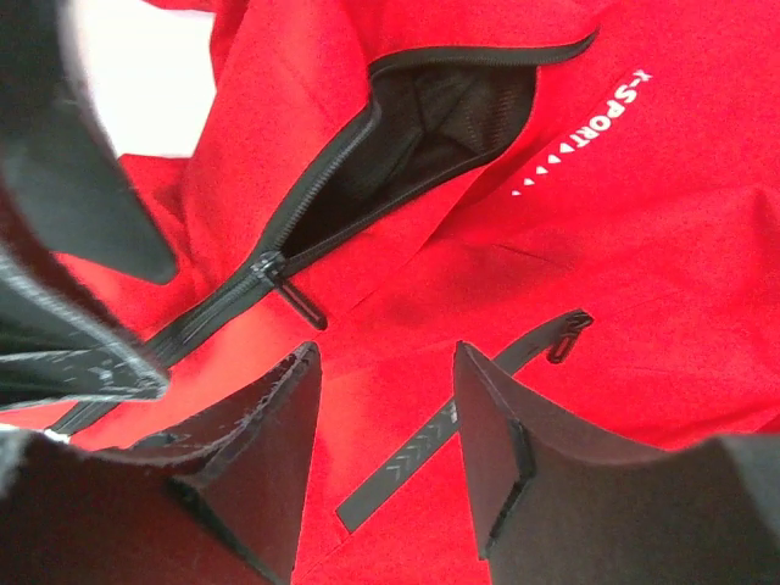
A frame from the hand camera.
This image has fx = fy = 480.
> Would the chest pocket zipper at x=528, y=346 take up more of the picture if it were relocated to the slider at x=269, y=269's position?
yes
> Does the chest pocket zipper at x=528, y=346 fall short of being as far from the camera as the slider at x=269, y=269?
no
> If paper is unrolled rightward across the image from beyond both, which of the slider at x=269, y=269 or the white lettering at x=585, y=134 vanishes under it first?
the slider
> Which direction, right or left as seen by the camera, moves the white lettering at x=585, y=134 horizontally farther from the slider at x=269, y=269?
right
